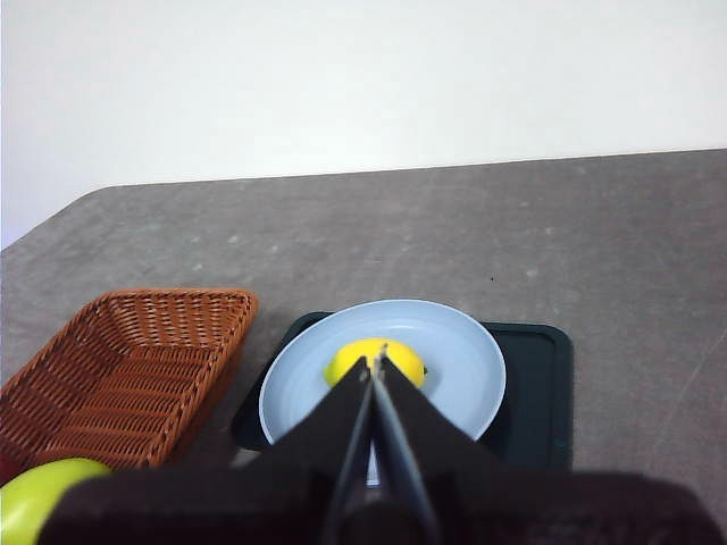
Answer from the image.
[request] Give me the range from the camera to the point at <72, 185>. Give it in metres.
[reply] 1.003 meters
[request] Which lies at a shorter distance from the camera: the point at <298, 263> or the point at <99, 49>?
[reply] the point at <298, 263>
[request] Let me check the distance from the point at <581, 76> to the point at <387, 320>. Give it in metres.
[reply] 0.432 meters
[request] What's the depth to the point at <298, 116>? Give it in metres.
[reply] 0.803 meters
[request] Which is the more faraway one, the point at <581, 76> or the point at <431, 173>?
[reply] the point at <431, 173>
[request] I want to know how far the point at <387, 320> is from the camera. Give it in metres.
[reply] 0.482 meters
